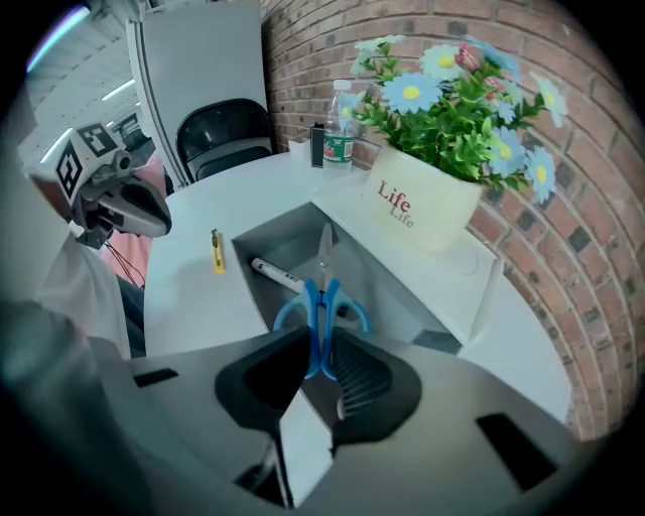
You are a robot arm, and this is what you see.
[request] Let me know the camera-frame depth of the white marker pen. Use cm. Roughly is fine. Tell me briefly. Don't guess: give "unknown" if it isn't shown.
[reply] Close to 18 centimetres.
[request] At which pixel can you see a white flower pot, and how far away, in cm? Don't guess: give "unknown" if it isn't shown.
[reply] (426, 199), 13 centimetres
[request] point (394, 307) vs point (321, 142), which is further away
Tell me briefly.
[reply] Farther: point (321, 142)
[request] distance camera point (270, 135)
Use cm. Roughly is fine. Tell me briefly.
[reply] 63 centimetres or so.
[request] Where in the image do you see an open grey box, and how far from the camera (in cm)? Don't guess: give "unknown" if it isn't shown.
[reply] (394, 295), 20 centimetres
